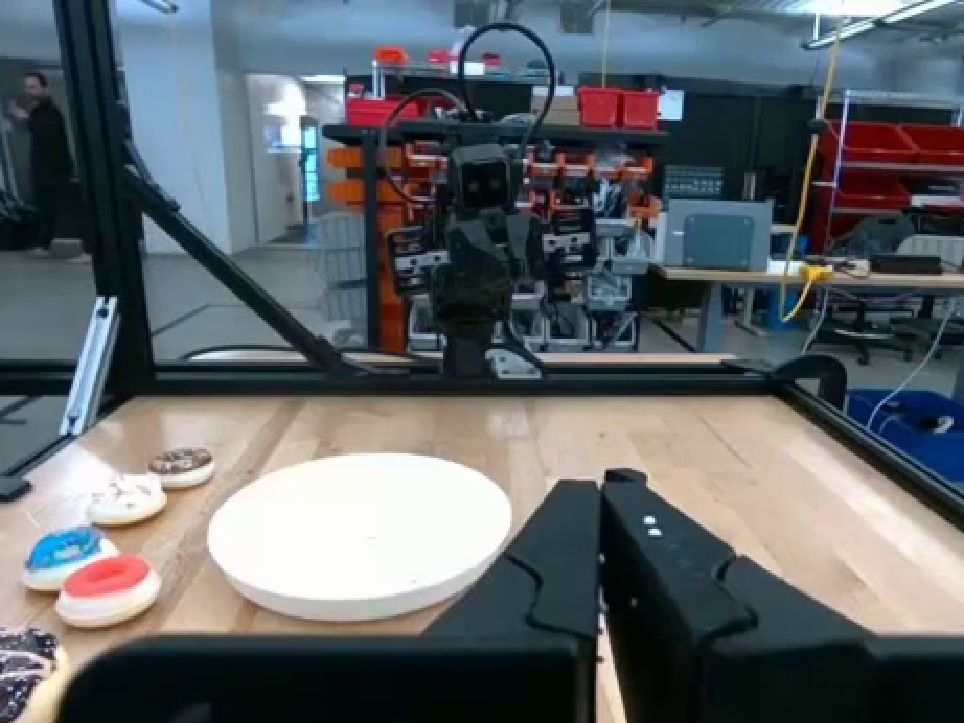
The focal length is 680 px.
Q: Align with the small red-topped white donut at (111, 592): left or right?
A: left
Q: Would moving the gripper 4 inches in its pointing direction leave it still before the small red-topped white donut at (111, 592)?
A: yep
Q: Quick one: in the hand's frame, is the small red-topped white donut at (111, 592) up or down from the tool line, and how far? Roughly is fine.
A: down: 7 inches
